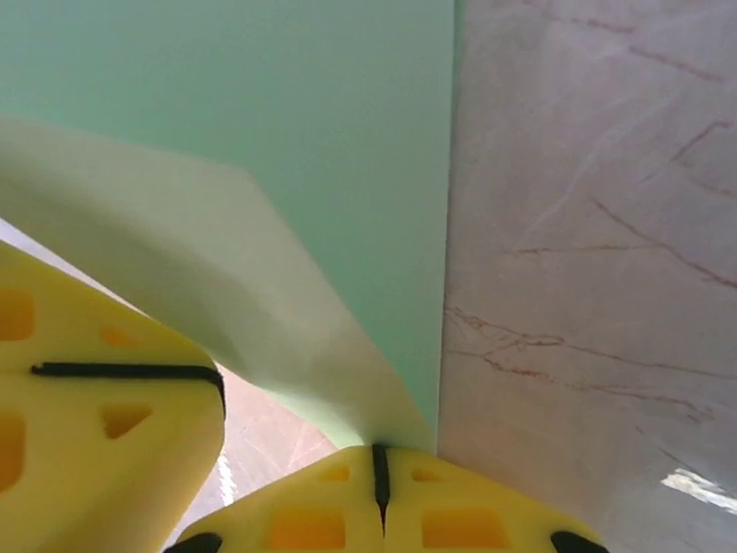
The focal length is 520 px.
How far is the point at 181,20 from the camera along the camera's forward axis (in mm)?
64

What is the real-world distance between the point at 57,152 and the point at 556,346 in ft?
0.287

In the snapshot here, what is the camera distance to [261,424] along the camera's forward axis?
107 mm

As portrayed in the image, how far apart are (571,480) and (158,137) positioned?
3.03 inches

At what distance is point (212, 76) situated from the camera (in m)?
0.066

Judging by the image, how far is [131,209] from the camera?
8.9cm

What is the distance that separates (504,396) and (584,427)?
0.011 m

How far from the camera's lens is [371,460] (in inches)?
3.26

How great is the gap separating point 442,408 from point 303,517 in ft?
0.082

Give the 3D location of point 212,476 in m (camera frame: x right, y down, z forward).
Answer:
(-0.039, 0.050, 0.131)

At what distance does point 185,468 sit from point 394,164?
0.046 m

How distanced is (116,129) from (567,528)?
0.276 ft

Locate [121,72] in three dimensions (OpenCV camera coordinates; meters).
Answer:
(-0.035, -0.029, 0.073)

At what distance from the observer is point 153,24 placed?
6.7cm

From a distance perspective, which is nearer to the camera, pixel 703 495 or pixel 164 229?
pixel 703 495

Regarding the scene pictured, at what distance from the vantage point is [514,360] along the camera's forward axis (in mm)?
68

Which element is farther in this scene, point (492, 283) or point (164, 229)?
point (164, 229)

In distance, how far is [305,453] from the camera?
104mm

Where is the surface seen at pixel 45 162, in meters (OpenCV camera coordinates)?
(-0.058, -0.021, 0.095)

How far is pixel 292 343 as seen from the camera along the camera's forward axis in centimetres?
8.5

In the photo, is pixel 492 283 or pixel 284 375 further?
pixel 284 375
